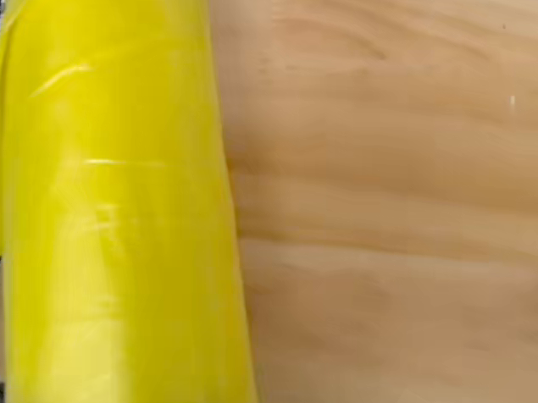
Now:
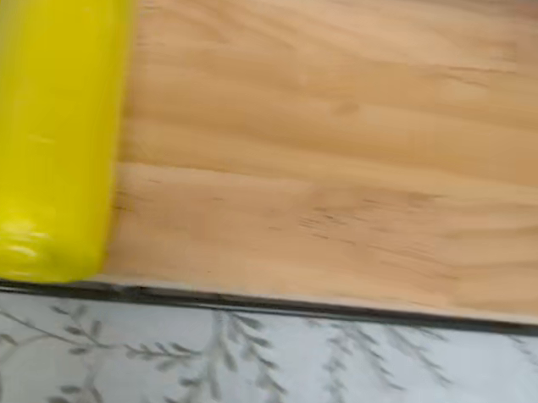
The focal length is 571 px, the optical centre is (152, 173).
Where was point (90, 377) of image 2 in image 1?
out of view
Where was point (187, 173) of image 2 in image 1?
[333, 253]
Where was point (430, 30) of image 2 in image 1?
out of view
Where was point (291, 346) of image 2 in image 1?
out of view
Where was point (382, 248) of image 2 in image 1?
out of view
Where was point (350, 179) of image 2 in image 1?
out of view
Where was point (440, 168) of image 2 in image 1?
out of view
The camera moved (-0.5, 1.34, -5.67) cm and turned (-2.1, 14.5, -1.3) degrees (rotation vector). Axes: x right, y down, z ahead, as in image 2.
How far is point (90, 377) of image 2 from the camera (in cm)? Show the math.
Match in image 1: out of view, so can't triangulate
Estimated depth ≈ 18.1 cm
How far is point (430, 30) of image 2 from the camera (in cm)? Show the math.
Match in image 1: out of view, so can't triangulate
Estimated depth ≈ 24.6 cm
